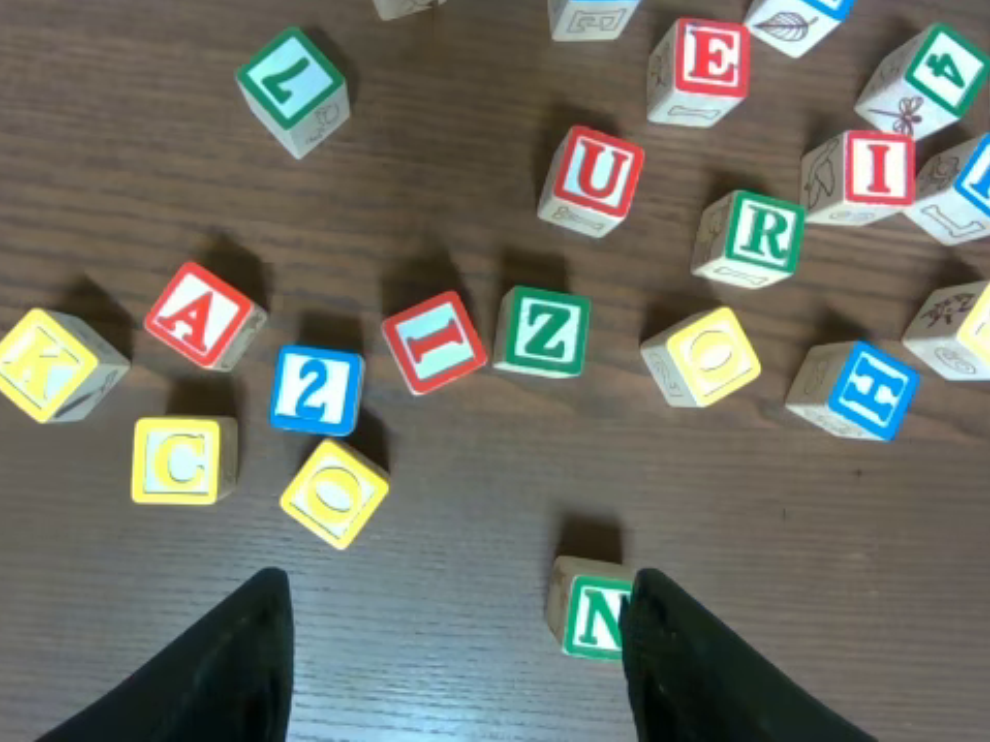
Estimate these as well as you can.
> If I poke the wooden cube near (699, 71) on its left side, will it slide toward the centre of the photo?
no
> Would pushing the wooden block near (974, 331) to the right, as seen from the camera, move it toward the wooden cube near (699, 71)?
no
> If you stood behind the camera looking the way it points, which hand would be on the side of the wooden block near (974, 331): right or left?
right
